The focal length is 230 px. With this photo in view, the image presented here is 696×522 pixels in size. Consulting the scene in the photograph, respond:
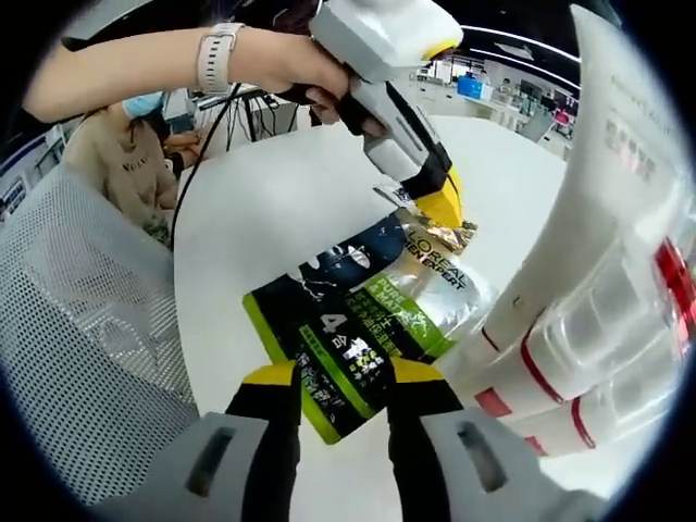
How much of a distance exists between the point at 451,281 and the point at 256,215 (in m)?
0.193

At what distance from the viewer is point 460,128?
506 millimetres

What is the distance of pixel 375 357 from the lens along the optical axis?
122mm

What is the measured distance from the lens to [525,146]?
509 mm

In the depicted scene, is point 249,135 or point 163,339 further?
point 249,135

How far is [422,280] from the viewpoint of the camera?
0.522 feet

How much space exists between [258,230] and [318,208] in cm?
6.3

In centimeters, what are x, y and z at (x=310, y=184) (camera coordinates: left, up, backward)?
(4.2, 9.1, -26.0)

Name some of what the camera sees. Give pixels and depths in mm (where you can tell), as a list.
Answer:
- gold sachet [459, 233]
- silver sachet [440, 272]: 164 mm
- green-and-black sachet [326, 348]: 127 mm
- seated person [131, 152]

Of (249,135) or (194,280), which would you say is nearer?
(194,280)

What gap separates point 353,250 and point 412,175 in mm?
76

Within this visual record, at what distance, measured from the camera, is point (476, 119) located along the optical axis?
27.17 inches

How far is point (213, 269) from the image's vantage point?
17.3 cm

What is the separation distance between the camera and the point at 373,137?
0.124 meters

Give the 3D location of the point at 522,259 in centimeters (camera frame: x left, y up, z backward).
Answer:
(-17.3, 0.2, -17.5)

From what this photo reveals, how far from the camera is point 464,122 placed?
588mm

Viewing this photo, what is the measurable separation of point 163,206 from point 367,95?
744mm

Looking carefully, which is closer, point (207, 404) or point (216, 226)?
point (207, 404)
